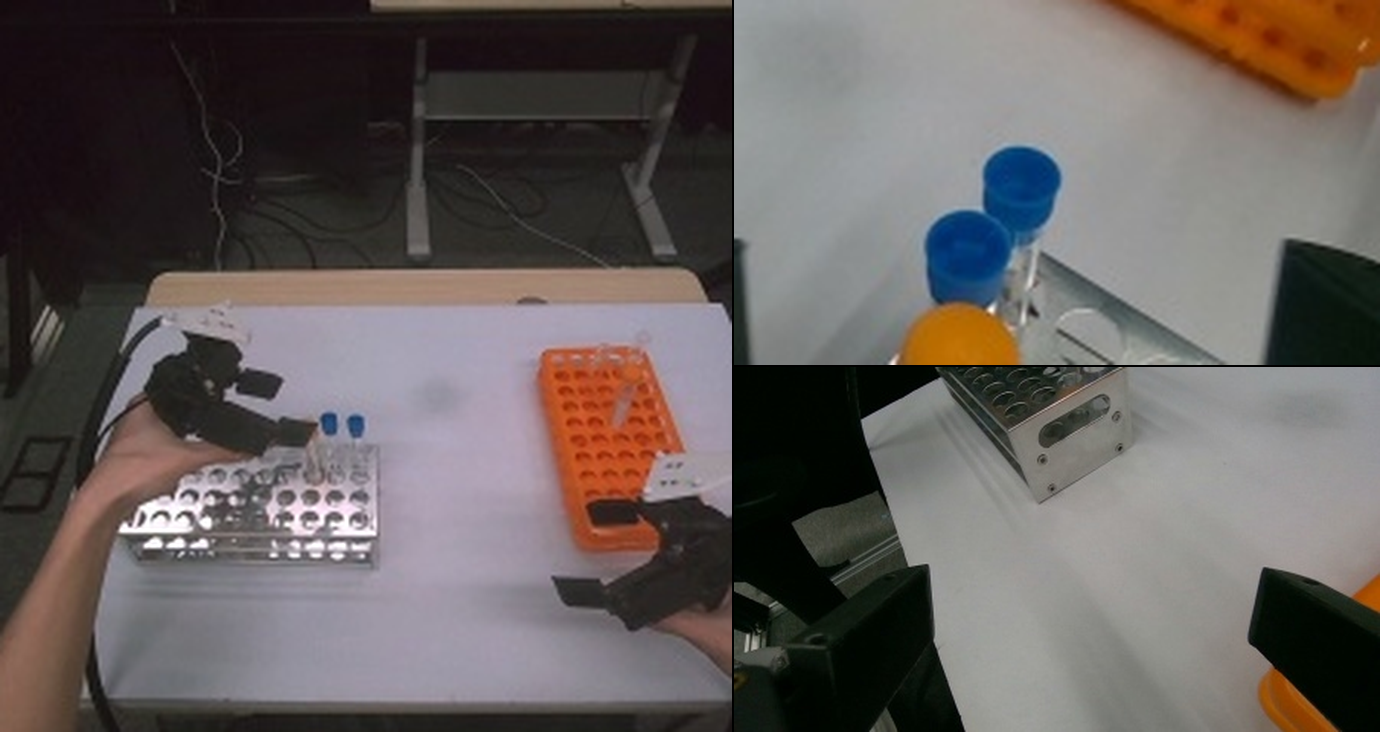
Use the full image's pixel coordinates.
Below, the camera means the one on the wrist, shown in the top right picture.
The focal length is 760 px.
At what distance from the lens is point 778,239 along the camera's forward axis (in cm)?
26.9

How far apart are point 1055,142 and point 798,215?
0.116 metres

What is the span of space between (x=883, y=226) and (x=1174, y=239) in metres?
0.120

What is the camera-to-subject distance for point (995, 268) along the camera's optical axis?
14.2cm

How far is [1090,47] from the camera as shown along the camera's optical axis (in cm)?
37.6

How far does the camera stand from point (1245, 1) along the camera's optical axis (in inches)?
14.20

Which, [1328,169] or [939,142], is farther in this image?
[1328,169]

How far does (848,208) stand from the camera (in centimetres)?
28.6

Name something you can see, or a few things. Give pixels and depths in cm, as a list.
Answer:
- blue-capped tubes (992, 230): 14.6 cm
- orange-capped tube (957, 363): 12.7 cm

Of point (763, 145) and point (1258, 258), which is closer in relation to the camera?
point (763, 145)

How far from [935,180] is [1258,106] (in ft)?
0.547

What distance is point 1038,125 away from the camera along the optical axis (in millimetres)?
339

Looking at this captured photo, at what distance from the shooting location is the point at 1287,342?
9.6cm

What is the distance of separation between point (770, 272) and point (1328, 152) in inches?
10.24

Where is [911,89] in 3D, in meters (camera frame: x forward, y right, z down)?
(0.330, -0.064, -0.041)

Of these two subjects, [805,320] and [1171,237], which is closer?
[805,320]

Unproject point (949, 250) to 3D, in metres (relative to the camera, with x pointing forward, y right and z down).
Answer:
(0.142, -0.020, 0.013)

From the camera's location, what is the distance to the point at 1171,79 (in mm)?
379
